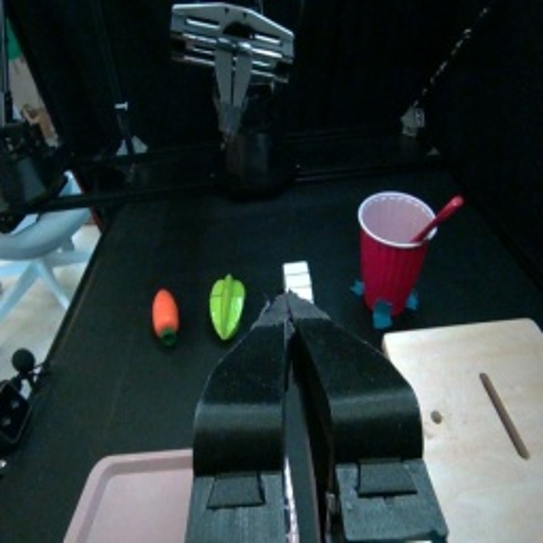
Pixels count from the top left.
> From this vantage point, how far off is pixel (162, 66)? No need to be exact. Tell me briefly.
Close to 777 millimetres.
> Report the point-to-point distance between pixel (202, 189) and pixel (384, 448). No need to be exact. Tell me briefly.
About 702 millimetres, straight-line.
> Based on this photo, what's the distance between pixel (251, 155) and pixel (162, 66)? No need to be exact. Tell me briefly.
Close to 300 millimetres.
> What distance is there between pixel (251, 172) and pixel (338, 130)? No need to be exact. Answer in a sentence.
It's about 299 millimetres.
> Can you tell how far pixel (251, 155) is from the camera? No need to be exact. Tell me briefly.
Close to 678 millimetres.
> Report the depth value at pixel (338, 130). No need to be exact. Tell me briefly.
Approximately 861 millimetres.
